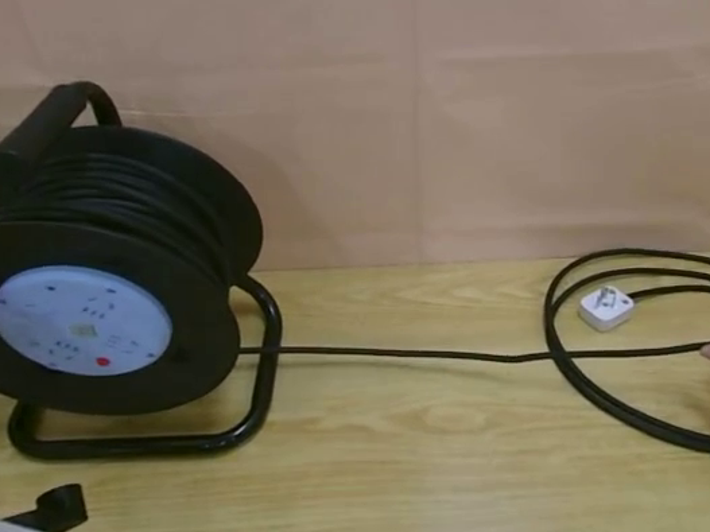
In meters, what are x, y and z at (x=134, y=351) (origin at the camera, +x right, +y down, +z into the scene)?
(-0.167, 0.070, 0.509)

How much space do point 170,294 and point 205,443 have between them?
0.18 metres

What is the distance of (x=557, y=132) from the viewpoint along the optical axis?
0.60 m

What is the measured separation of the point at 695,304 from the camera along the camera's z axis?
2.217 feet

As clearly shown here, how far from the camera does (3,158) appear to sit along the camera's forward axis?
0.39m

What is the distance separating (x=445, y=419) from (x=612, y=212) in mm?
308

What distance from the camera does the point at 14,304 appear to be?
0.47 metres

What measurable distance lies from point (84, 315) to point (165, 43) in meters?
0.26

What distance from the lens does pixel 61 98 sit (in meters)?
0.45

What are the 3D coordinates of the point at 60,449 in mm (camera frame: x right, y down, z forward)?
(-253, 172, 593)

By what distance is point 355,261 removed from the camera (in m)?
0.74

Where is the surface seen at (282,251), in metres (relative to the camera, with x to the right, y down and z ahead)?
(-0.081, -0.019, 0.731)

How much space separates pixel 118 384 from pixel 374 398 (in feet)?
0.72

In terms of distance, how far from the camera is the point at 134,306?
475mm

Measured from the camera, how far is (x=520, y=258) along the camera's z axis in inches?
29.04

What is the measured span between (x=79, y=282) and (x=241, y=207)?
0.15 metres

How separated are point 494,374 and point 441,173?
0.22 meters

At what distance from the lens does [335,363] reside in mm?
639
